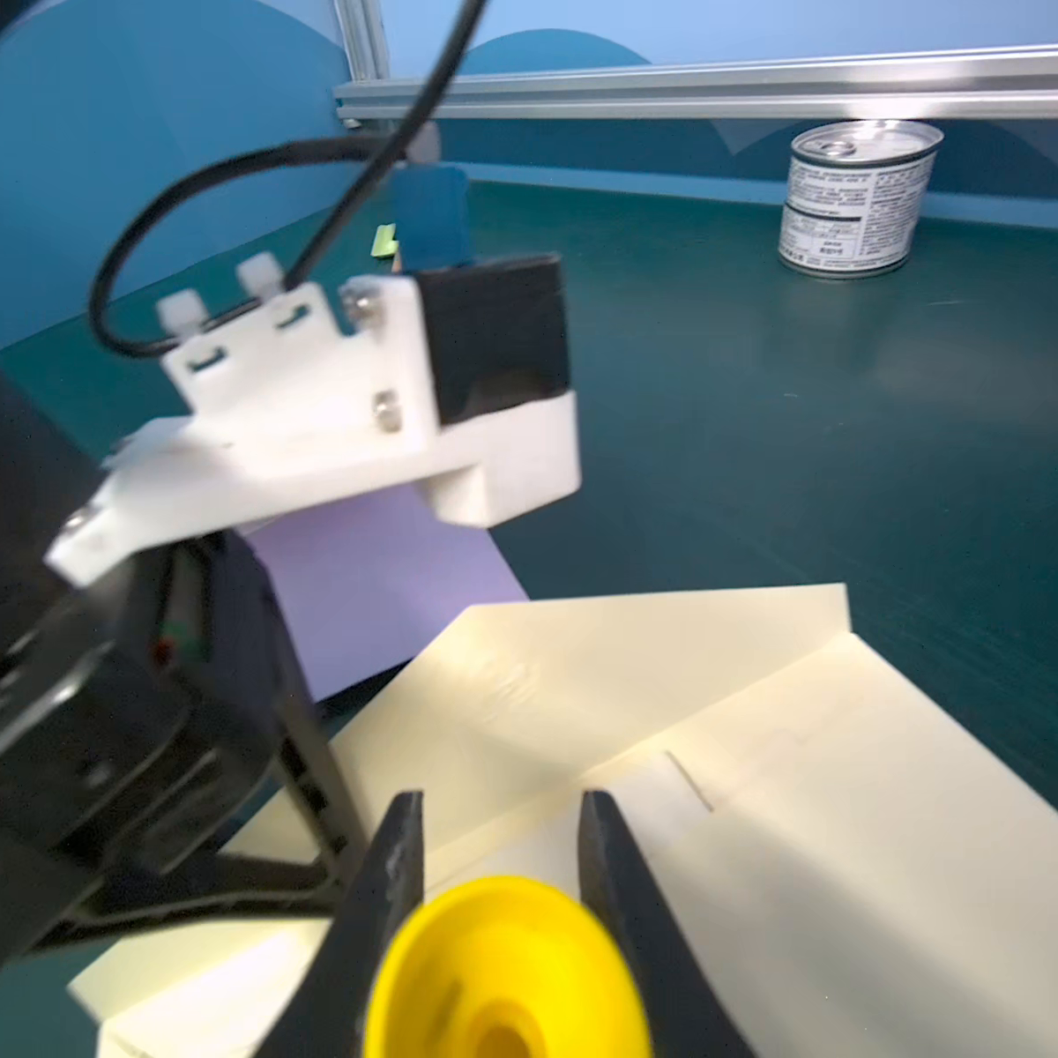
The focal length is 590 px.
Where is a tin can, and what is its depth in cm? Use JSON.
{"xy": [862, 163], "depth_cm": 34.9}
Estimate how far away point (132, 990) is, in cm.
14.3
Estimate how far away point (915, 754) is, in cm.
16.1
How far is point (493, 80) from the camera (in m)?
0.567
